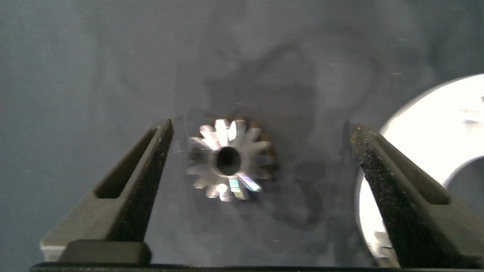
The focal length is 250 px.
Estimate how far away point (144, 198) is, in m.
0.088
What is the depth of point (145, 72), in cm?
13.7
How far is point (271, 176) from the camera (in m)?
0.145
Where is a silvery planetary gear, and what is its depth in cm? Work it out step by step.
Pixel: (229, 158)
Edge pixels: (191, 160), (271, 160)
Apparent span = 271 - 191 = 80 px
True span ≈ 3.9 cm
Distance = focal length · true span / apparent span = 250 · 3.9 / 80 = 12.2 cm
